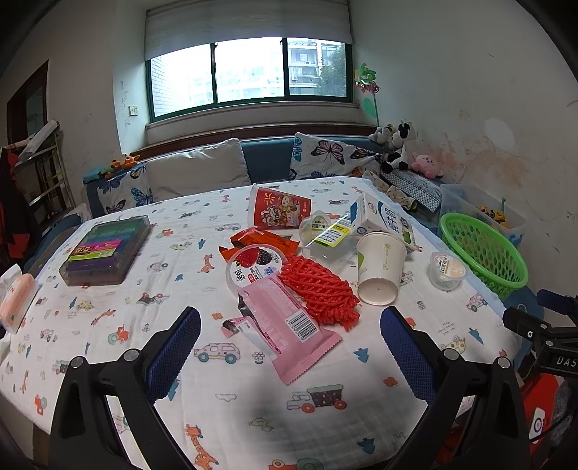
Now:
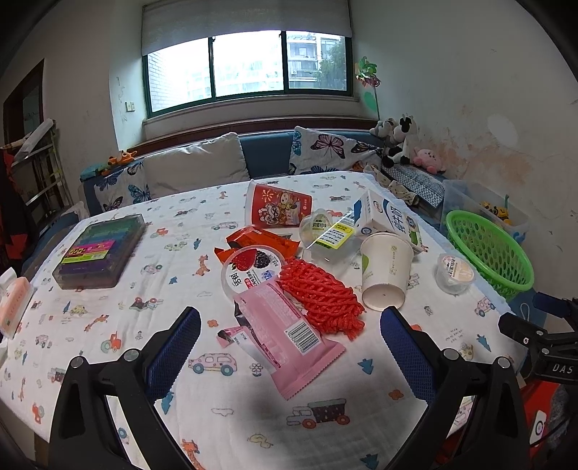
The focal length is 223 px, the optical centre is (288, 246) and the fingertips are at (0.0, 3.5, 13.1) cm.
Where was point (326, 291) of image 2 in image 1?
[323, 283]
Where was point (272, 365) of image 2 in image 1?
[273, 352]
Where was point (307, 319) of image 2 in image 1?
[306, 310]
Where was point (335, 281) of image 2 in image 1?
[331, 275]
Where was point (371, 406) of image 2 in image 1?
[367, 391]
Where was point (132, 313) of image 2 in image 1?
[139, 308]
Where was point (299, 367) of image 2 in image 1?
[298, 355]
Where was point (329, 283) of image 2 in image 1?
[326, 276]
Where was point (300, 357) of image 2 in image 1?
[300, 344]
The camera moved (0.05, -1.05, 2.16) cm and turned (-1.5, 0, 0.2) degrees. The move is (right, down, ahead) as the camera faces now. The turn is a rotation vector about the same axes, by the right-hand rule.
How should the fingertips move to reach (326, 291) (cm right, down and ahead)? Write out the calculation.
In image 1: (323, 283)
Lens distortion: small
Without the rotation = (323, 283) rotated by (1.5, 0, -0.2) degrees = (323, 277)
Shift in y = 277 - 291 = -14 px
Pixels from centre = 277 - 246 = 31 px
Depth = (focal length * move down - pixels from centre * move ahead) / shift = (223 * (-1.05) - 31 * 2.16) / (-14) = (-234.15 - 66.96) / (-14) = -301.11 / (-14) = 21.5 cm
Right of the camera = (x - centre x) * depth / focal length = (326 - 288) * 21.5 / 223 = 3.7 cm
Down from the camera = (y - centre y) * depth / focal length = (291 - 246) * 21.5 / 223 = 4.3 cm
From the fingertips = (right, down, depth) - fingertips = (3.7, 4.3, 21.5) - (0.0, 3.5, 13.1) = (3.7, 0.8, 8.4) cm
Would closing now pinch that exact spot? no
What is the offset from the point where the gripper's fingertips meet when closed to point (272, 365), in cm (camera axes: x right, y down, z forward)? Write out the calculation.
In image 1: (273, 352)
Lens distortion: too large to triangulate
Estimated depth: about 18.8 cm
Right of the camera: about -1.5 cm
Down from the camera: about 11.2 cm
From the fingertips = (right, down, depth) - fingertips = (-1.5, 11.2, 18.8) - (0.0, 3.5, 13.1) = (-1.5, 7.7, 5.7) cm
Would closing now pinch that exact spot? no
